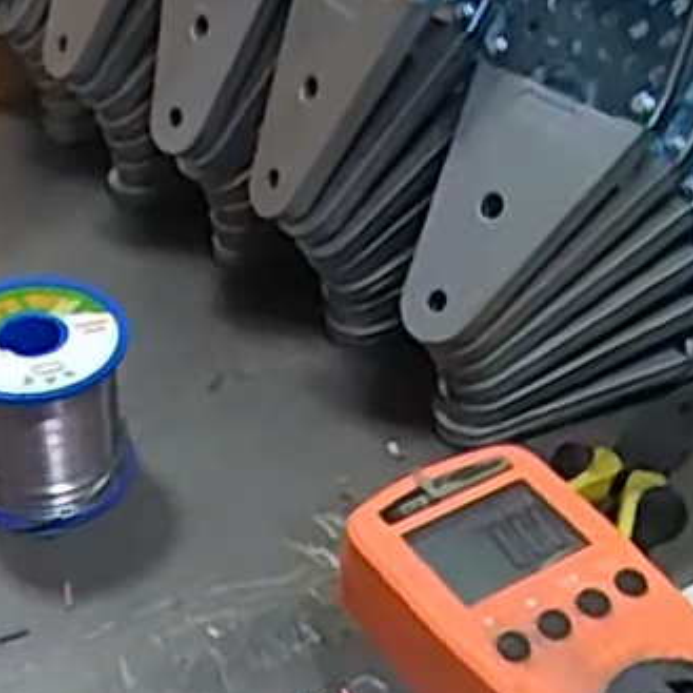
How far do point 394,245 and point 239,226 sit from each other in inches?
3.62

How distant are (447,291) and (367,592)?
0.139 m

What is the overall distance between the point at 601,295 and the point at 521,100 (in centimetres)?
7.9

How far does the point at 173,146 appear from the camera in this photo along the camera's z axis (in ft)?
1.747

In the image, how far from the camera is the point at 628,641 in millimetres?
330

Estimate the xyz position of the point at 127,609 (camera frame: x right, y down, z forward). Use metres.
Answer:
(-0.074, 0.089, 0.423)

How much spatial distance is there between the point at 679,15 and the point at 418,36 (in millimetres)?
91

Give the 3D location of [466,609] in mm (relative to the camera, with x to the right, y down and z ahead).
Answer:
(31, 68, 330)

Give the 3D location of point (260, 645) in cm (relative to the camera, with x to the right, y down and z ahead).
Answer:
(-2.8, 9.7, 41.2)

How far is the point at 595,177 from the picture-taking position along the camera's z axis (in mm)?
428

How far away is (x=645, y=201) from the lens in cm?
45.1

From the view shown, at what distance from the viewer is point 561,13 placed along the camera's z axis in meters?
0.447

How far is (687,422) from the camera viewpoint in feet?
1.677

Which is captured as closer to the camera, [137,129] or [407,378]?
[407,378]

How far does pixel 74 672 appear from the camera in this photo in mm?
398

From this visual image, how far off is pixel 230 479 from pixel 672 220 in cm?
18.3

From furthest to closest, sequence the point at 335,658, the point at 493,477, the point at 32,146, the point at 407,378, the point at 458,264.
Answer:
the point at 32,146 → the point at 407,378 → the point at 458,264 → the point at 335,658 → the point at 493,477

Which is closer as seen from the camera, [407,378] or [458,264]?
[458,264]

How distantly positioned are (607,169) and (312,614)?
174 mm

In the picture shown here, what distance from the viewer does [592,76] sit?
1.456 feet

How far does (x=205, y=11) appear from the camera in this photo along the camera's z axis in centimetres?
52.3

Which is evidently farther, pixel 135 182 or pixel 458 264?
pixel 135 182

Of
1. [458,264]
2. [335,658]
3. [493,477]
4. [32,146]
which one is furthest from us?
[32,146]
